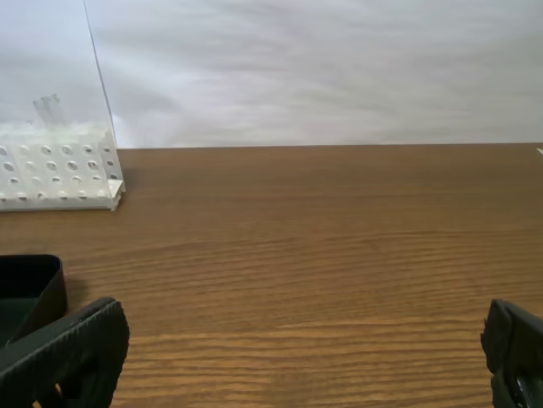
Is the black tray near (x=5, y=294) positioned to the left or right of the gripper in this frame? Left.
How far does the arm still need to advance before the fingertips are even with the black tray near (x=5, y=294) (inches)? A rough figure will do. 7in.
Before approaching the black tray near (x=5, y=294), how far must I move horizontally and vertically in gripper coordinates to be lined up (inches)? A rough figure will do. Left: 10in, down: 6in.
